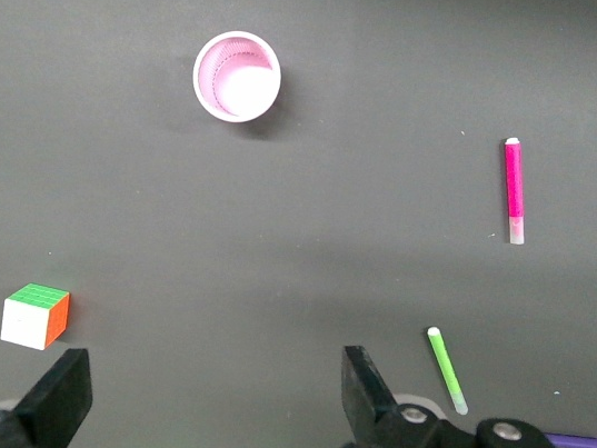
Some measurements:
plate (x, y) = not in this picture
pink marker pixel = (516, 191)
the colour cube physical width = 8 centimetres
